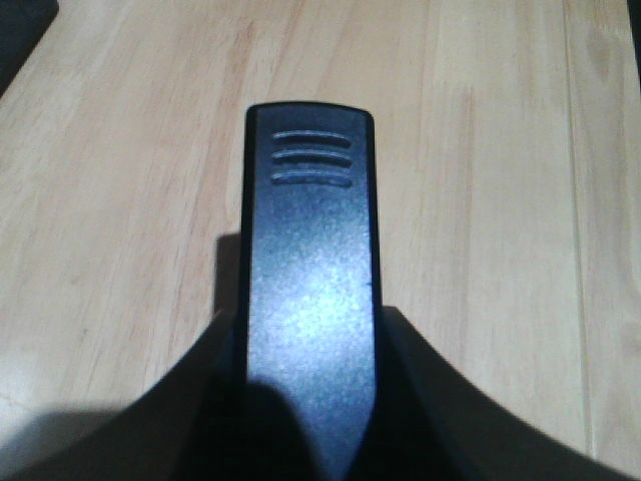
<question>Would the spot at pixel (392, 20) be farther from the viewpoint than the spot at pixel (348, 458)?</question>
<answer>Yes</answer>
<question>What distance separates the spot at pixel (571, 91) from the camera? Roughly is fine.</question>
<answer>26 cm or so.</answer>
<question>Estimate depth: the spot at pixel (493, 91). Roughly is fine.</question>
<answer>It's about 26 cm away.</answer>
